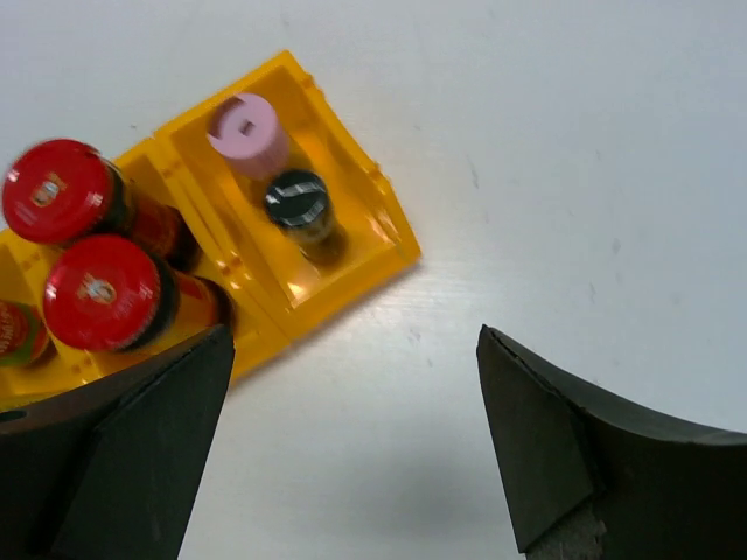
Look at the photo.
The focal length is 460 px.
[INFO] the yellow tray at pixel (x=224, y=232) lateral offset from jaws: 97 millimetres to the left
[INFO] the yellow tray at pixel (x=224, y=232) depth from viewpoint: 313 millimetres
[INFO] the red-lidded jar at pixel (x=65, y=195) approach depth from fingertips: 124 millimetres
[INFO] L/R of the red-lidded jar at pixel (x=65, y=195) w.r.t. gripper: Left
